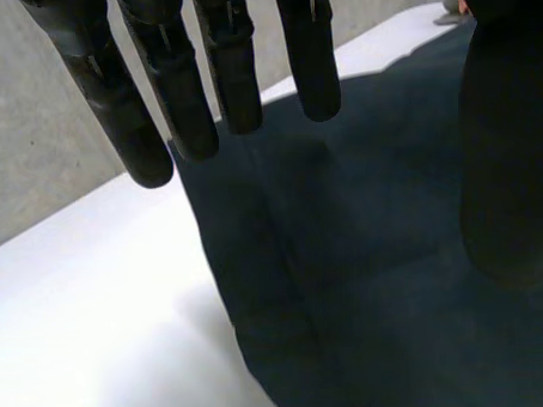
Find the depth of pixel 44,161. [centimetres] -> 62
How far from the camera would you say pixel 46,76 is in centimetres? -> 61
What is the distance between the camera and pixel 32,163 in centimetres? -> 61
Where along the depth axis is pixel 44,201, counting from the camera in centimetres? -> 63
